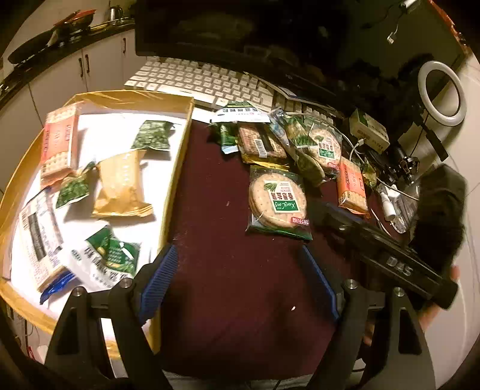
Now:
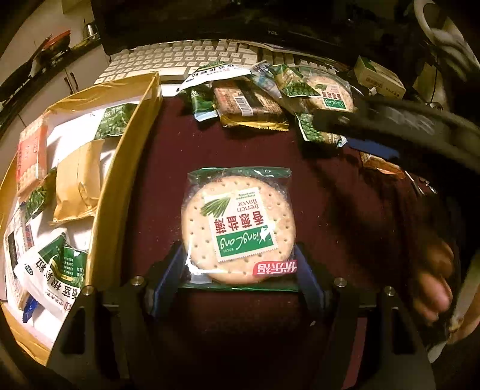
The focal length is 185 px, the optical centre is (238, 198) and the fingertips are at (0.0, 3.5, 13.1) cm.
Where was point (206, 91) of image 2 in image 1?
[231, 126]
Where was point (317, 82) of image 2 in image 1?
[316, 134]
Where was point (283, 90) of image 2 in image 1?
[292, 140]
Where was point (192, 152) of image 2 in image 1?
[219, 177]
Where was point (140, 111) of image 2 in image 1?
[184, 134]
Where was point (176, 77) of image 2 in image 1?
[205, 104]
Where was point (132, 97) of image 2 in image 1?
[166, 112]
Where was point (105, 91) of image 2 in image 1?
[141, 99]
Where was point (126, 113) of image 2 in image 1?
[165, 130]
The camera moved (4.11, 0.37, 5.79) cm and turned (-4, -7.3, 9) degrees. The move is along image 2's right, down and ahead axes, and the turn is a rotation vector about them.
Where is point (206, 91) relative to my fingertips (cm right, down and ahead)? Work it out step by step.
Same point in image 1: (231, 126)
Lens distortion: too large to triangulate
Estimated depth ≈ 17.4 cm
Right of the camera ≈ -3.4 cm
Down from the camera ≈ -11.5 cm
Offset = (right, down, depth) - fingertips = (-3.4, -11.5, 17.4) - (0.0, 3.5, 13.1) = (-3.4, -15.0, 4.3) cm
Would the fingertips close on that exact spot? no
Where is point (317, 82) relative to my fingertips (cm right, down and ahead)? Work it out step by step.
Same point in image 1: (316, 134)
Lens distortion: too large to triangulate
Estimated depth ≈ 18.9 cm
Right of the camera ≈ 10.2 cm
Down from the camera ≈ -14.9 cm
Offset = (right, down, depth) - fingertips = (10.2, -14.9, 18.9) - (0.0, 3.5, 13.1) = (10.2, -18.4, 5.8) cm
Would the fingertips close on that exact spot? no
